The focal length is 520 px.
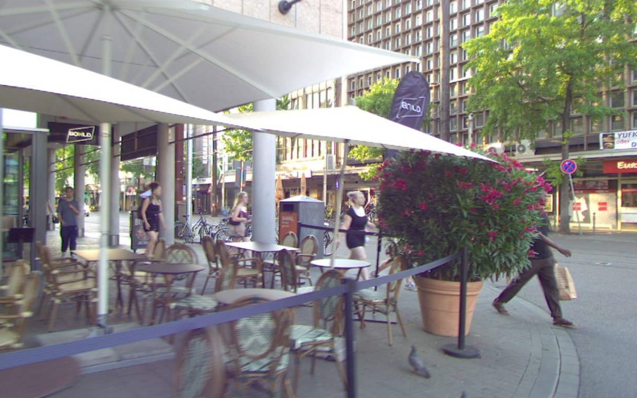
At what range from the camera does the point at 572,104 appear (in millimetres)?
28594

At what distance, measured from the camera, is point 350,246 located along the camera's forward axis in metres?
8.50

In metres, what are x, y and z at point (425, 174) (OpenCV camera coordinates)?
(1.12, -0.25, 5.69)

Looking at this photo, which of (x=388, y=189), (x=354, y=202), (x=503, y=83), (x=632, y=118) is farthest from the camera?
(x=632, y=118)

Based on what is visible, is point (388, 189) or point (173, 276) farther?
point (173, 276)

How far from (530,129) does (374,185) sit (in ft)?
71.8

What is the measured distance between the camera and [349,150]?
4.78 metres

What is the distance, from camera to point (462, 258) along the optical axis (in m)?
5.46

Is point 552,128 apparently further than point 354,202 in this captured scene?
Yes

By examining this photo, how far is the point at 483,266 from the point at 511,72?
71.9ft

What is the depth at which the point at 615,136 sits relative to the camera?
25503 mm

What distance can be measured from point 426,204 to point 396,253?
72cm

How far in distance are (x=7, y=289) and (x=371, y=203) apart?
5515 millimetres

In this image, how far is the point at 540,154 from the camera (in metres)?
27.8

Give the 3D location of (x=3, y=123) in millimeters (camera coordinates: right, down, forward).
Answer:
(-8674, -2003, 13297)

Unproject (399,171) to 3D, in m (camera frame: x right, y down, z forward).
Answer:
(0.88, -0.29, 5.90)

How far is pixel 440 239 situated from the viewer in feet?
17.8

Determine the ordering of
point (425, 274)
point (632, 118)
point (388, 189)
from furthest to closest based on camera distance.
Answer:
point (632, 118) > point (425, 274) > point (388, 189)

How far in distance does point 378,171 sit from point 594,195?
25959 mm

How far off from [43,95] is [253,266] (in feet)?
11.4

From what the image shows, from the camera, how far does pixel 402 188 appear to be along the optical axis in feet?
18.3

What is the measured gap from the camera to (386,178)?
5.72m

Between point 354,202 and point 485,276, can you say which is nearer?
point 485,276
